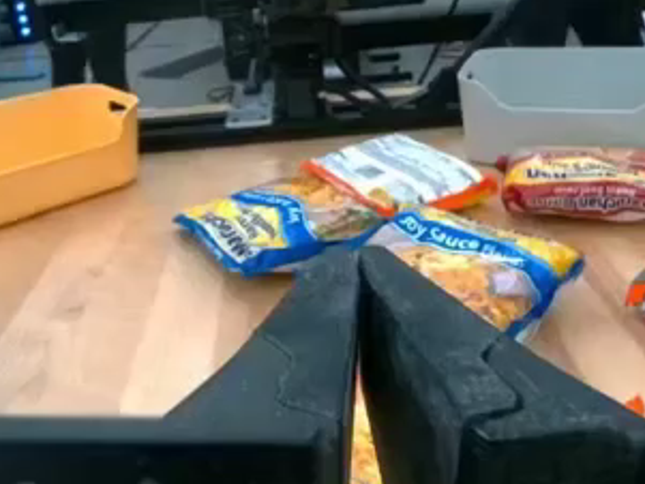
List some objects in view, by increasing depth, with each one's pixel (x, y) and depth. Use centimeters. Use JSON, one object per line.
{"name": "blue ramen packet", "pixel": [511, 279], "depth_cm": 37.1}
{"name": "blue ramen packet", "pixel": [260, 230], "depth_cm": 47.8}
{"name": "red ramen packet", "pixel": [388, 174], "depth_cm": 55.9}

